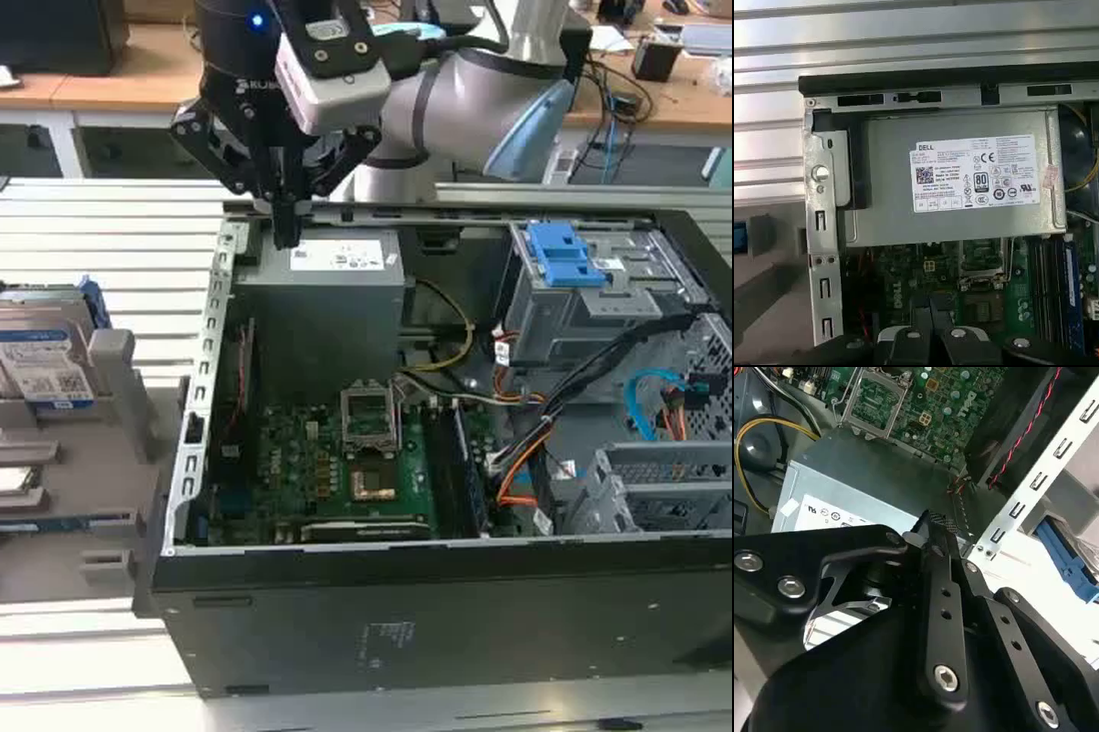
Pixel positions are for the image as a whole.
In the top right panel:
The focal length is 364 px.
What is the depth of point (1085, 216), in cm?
35.4
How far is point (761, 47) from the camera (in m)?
0.383
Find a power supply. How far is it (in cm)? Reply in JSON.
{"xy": [962, 176], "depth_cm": 22.0}
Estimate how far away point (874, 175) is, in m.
0.219
